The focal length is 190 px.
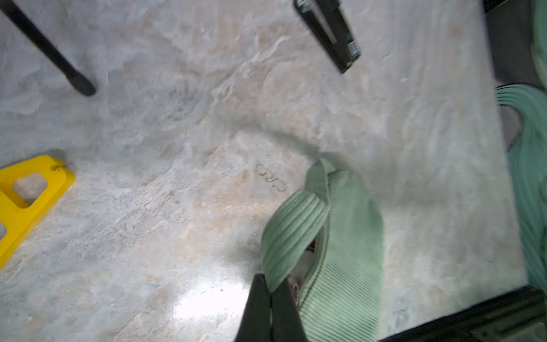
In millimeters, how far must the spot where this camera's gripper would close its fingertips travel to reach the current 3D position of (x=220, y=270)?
205

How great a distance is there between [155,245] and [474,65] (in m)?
0.79

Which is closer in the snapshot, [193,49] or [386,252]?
[193,49]

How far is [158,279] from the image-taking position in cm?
25.1

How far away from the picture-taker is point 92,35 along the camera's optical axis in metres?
0.26

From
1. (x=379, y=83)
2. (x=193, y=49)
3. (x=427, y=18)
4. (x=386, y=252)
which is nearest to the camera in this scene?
(x=193, y=49)

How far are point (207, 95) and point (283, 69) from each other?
139 mm

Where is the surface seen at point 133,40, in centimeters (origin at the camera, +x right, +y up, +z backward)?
(-19.3, 17.7, -27.1)

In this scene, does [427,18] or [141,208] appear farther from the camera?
[427,18]

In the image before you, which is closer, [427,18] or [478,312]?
[478,312]

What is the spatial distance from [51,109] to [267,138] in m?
0.28

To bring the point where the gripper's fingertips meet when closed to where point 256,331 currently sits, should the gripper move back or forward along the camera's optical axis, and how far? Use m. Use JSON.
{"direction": "back", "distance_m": 0.034}

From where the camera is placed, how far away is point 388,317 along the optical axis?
34.0 centimetres

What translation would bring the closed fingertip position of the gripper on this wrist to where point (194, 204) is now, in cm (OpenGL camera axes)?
(-10.7, 1.0, -17.6)

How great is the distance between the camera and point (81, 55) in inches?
9.89

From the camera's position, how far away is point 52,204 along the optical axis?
0.22m

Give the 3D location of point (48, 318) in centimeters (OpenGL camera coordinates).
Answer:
(-25.3, -15.4, -21.7)

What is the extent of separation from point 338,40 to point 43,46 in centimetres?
38.6

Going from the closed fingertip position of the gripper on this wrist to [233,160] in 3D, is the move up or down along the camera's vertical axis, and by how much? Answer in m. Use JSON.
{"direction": "up", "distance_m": 0.070}

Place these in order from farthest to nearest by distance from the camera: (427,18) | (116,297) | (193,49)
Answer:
1. (427,18)
2. (193,49)
3. (116,297)

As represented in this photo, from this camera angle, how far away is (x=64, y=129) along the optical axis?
238 mm

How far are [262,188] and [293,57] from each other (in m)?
0.23

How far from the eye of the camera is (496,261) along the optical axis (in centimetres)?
43.6

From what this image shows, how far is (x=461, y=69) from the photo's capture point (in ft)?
1.54

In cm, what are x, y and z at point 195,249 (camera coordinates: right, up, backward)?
(-10.4, -9.8, -26.6)

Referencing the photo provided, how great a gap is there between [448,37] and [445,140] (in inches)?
9.87

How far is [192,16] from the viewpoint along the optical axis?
0.30 metres
